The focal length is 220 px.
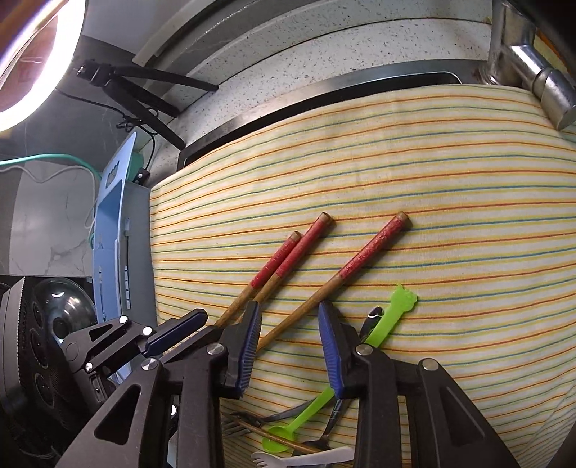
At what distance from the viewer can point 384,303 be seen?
108mm

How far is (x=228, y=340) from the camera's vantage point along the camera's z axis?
0.09 meters

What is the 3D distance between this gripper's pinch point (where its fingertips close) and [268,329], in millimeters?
28

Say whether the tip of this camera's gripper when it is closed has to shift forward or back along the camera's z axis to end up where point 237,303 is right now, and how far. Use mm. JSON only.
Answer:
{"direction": "forward", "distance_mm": 23}

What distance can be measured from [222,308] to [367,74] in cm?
24.2

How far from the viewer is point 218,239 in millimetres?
170

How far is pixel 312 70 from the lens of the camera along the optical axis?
18.0 cm

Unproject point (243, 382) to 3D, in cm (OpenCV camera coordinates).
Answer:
(-1.7, 4.8, 6.8)

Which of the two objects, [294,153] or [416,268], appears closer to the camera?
[416,268]

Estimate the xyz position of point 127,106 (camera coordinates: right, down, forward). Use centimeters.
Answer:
(-20.3, -17.9, 17.9)

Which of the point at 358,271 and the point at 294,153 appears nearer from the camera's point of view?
the point at 358,271

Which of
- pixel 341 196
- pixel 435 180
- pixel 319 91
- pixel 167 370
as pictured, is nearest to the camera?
pixel 167 370

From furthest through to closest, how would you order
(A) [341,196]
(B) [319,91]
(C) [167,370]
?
(B) [319,91] → (A) [341,196] → (C) [167,370]

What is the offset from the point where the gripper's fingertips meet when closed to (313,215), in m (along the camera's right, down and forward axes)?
(0.013, -0.056, 0.002)

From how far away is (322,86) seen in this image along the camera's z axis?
0.557 feet

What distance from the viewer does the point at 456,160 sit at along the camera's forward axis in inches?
3.47

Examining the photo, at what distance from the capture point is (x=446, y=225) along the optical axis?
9.2 centimetres

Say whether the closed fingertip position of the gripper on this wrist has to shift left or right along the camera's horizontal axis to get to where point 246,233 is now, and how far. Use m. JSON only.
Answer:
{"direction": "left", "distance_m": 0.032}

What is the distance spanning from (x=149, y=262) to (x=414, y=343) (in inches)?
10.62

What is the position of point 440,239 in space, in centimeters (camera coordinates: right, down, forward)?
(7.7, -0.5, 9.4)

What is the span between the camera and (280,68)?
201mm

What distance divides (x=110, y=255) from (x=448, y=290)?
0.45 metres

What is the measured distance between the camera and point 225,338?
90 millimetres

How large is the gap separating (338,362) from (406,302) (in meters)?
0.05

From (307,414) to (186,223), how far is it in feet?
0.62

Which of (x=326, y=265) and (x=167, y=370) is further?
(x=326, y=265)

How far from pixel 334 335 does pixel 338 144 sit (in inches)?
4.25
